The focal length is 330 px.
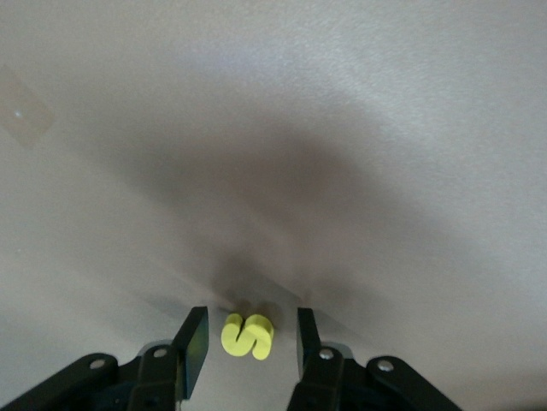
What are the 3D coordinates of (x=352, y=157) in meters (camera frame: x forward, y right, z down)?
(0.137, 0.032, -0.020)

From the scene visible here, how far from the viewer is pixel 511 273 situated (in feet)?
0.47

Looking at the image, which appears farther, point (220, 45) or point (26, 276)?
point (26, 276)

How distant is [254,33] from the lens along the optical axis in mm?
128

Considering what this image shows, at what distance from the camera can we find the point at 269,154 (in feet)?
0.46

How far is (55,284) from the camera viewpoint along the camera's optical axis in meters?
0.17

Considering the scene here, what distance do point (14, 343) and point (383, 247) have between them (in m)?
0.20

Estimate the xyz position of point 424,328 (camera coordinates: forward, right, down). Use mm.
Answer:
(156, 70, 57)

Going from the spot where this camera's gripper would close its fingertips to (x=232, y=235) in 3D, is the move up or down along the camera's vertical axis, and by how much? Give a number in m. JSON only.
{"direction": "up", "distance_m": 0.047}

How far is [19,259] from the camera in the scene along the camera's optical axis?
0.544 feet

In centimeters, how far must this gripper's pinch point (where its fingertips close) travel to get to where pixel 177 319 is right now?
3.9

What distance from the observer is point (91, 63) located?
0.448 ft

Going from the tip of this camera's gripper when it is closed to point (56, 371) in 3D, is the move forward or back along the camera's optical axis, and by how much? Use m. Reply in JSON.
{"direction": "forward", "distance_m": 0.021}

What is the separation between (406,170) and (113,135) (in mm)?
127

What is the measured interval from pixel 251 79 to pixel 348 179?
0.187ft

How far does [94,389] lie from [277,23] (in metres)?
0.14

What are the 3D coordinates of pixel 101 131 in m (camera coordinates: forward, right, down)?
(0.144, -0.076, -0.033)

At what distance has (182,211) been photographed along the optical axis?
15.1 cm

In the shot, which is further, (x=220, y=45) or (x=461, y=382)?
(x=461, y=382)

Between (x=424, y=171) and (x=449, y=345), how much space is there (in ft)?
0.28

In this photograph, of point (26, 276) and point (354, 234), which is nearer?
point (354, 234)

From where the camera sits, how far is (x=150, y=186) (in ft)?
0.49

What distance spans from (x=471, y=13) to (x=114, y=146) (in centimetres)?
15.2

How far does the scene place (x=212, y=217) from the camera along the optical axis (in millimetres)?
150

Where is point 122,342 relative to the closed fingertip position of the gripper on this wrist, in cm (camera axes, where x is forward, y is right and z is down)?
(1.0, -7.0, 1.2)
